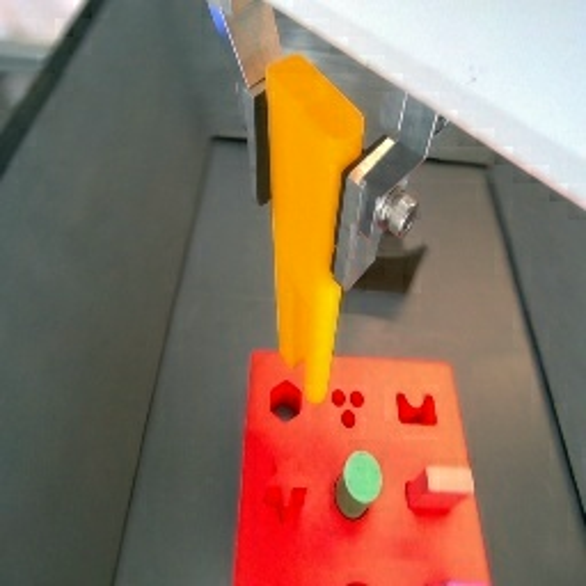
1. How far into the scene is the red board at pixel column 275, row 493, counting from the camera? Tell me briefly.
Around 31.1 centimetres.
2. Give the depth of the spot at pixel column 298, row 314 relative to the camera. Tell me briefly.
Depth: 19.4 centimetres.
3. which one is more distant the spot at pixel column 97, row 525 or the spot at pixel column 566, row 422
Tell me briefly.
The spot at pixel column 566, row 422 is the farther one.
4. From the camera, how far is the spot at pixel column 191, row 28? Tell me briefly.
Its depth is about 61.3 centimetres.
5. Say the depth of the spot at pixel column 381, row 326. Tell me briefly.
Close to 48.8 centimetres.
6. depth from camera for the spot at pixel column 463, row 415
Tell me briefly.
43.7 centimetres or so.
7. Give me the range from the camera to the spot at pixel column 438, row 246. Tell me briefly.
The spot at pixel column 438, row 246 sits about 55.5 centimetres away.
